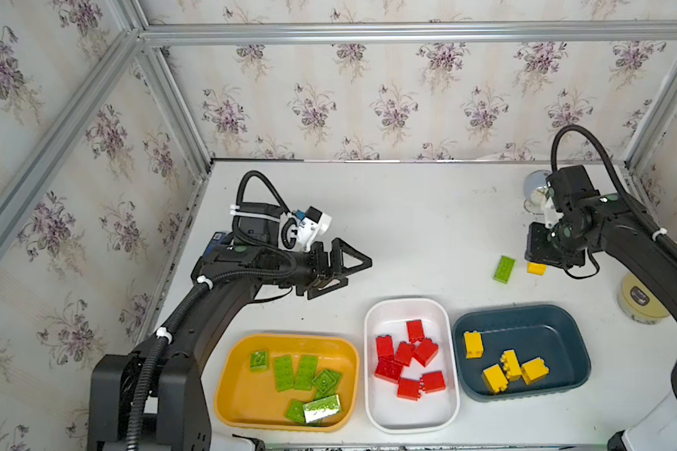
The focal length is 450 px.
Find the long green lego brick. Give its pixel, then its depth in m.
(284, 365), 0.866 m
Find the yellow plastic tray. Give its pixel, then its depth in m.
(247, 397), 0.833 m
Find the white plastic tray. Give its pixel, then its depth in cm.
(411, 342), 89.9 cm
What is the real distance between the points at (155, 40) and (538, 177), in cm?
90.7
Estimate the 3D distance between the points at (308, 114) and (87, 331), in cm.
67.7
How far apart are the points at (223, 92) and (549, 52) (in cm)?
80.7
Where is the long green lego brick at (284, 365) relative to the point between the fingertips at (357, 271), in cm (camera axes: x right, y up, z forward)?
-14.5, -18.7, 5.0
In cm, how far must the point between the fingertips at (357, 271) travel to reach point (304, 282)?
10.7
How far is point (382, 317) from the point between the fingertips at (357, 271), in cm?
13.8
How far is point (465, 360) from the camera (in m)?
0.880
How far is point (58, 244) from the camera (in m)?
0.760
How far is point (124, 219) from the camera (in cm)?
94.0
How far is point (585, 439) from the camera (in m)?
0.805
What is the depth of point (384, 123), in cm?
121.1
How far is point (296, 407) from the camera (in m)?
0.814
